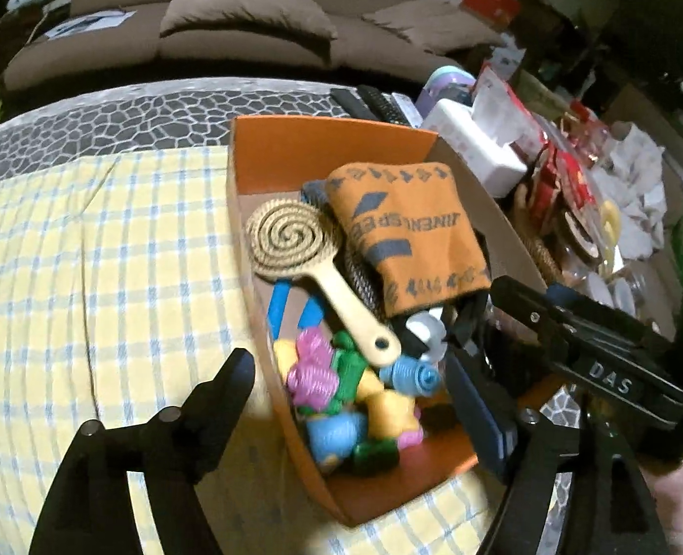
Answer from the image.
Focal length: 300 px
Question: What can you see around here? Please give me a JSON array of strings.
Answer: ["box", "hairbrush with a spiral pattern", "folded orange cloth", "colorful small toy-like pieces", "checkered tablecloth", "sofa", "cushions", "black gripper fingers"]

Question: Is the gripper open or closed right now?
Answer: It's open.

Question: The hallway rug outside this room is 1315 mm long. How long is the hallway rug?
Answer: 1315 mm

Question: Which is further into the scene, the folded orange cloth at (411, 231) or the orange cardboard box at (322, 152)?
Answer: It would be the orange cardboard box.

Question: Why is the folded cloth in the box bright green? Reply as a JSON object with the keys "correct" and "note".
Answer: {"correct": false, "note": "The folded cloth in the box is orange with dark markings, not bright green."}

